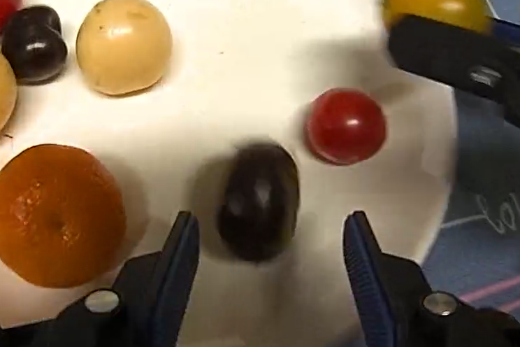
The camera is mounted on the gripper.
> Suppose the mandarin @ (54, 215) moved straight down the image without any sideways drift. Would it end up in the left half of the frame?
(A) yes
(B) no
A
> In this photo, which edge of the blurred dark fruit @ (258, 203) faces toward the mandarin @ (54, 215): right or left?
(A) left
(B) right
A
